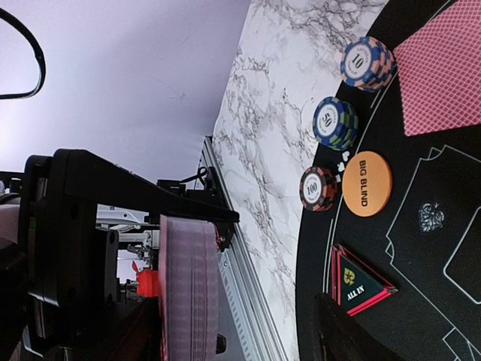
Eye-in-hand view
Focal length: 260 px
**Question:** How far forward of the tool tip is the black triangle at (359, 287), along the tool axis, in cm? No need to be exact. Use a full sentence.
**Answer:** The approach-axis offset between the TCP and the black triangle at (359, 287) is 5 centimetres.

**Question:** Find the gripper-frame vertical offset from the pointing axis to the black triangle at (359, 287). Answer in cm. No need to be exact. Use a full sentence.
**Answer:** The up/down move of the end effector in its own frame that lines it up with the black triangle at (359, 287) is 6 centimetres down.

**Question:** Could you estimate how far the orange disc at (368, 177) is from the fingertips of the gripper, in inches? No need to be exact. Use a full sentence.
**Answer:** Distance from the claw tips to the orange disc at (368, 177) is estimated at 5 inches.

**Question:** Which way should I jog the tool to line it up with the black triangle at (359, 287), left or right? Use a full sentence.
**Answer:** The lateral correction needed for the black triangle at (359, 287) is to the right.

